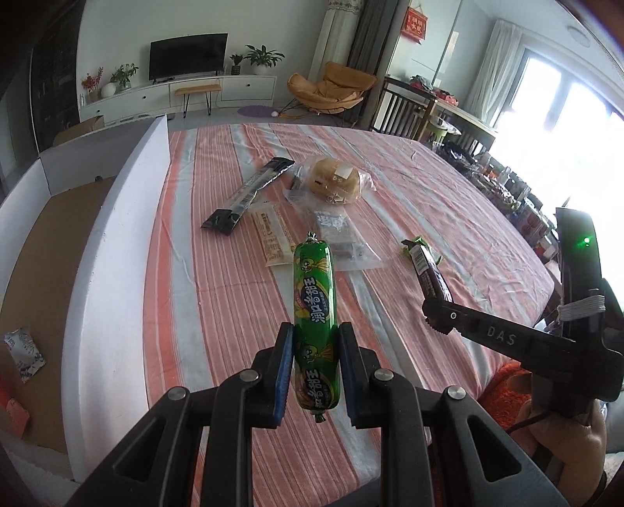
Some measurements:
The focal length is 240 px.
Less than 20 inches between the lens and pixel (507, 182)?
No.
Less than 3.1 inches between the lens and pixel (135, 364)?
No.
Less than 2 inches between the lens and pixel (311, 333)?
No.
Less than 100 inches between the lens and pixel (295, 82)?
Yes.
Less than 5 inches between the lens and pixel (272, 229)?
No.
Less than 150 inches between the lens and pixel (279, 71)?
Yes.
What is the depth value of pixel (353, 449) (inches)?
Around 5.8 inches.
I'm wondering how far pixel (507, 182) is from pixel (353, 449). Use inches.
Around 51.8 inches.
